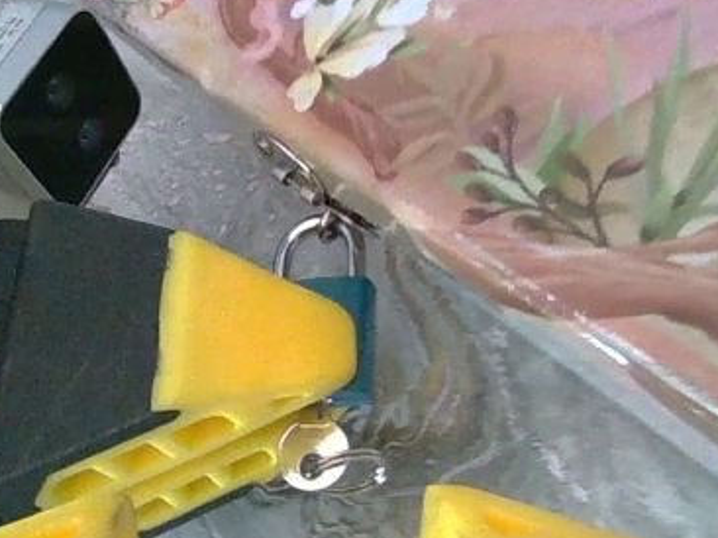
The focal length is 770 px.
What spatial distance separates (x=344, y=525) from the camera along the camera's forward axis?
0.647ft

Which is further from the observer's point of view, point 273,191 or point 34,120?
point 273,191

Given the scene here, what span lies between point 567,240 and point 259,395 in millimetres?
60

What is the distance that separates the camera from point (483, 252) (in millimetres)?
109

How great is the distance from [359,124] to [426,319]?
89mm

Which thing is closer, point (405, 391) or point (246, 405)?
point (246, 405)

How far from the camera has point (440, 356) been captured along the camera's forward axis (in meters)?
0.204

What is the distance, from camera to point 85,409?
12.6 centimetres

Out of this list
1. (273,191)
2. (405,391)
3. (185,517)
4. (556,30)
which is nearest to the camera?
(556,30)

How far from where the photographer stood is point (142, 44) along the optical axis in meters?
0.182

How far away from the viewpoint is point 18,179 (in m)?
0.185

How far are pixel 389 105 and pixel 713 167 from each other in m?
0.052

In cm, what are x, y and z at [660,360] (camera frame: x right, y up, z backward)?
(3.4, -1.0, -9.3)

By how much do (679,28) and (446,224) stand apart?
4.1 cm

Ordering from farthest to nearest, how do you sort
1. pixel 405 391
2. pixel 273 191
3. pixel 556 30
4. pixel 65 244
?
pixel 273 191
pixel 405 391
pixel 65 244
pixel 556 30

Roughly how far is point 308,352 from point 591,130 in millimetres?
63

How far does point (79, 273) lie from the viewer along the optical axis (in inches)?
5.48

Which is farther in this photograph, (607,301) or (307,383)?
(307,383)

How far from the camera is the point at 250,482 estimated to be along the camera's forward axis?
0.167 m

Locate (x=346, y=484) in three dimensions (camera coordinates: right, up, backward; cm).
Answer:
(-0.4, -5.6, -20.2)

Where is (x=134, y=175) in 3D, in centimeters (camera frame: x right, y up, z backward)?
(-9.3, 3.8, -30.7)

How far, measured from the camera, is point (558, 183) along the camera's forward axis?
0.108 metres

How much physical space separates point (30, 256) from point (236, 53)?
5.9 cm
